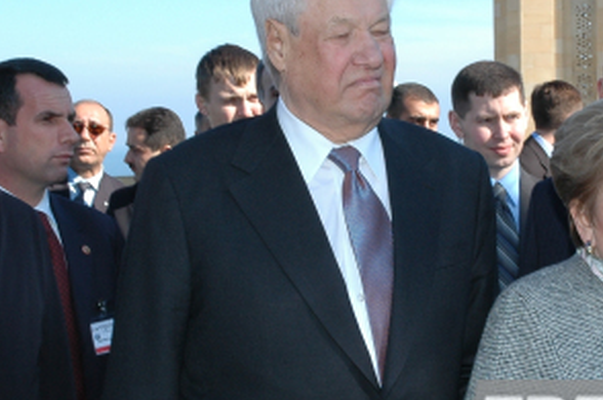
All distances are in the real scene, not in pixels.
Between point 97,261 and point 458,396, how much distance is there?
1.59 m

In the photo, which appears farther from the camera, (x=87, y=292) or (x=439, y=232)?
(x=87, y=292)

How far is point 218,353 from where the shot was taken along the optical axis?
2.43m

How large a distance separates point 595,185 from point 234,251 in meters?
0.77

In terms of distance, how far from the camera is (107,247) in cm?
384

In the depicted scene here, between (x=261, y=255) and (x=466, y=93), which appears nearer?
(x=261, y=255)

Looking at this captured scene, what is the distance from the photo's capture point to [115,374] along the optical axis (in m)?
2.43

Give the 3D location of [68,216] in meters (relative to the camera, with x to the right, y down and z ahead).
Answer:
(-0.76, 0.05, 3.85)

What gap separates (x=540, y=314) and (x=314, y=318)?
0.46 m

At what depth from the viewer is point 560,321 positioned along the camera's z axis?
230 centimetres

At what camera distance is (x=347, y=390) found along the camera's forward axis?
2379 mm

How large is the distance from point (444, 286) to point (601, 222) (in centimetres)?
38

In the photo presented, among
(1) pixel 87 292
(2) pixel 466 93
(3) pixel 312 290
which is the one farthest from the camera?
(2) pixel 466 93

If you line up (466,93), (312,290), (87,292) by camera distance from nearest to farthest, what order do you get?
(312,290) → (87,292) → (466,93)

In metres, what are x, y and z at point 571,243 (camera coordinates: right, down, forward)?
(0.70, 0.11, 2.96)

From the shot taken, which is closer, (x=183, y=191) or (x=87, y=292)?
(x=183, y=191)

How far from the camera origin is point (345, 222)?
2544mm

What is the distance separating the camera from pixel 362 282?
249 cm

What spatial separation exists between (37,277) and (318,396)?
88cm

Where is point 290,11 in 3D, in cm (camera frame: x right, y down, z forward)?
(-2, -42, 257)

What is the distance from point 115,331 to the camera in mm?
2470

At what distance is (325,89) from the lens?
2.54m

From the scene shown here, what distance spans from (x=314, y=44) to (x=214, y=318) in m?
0.64
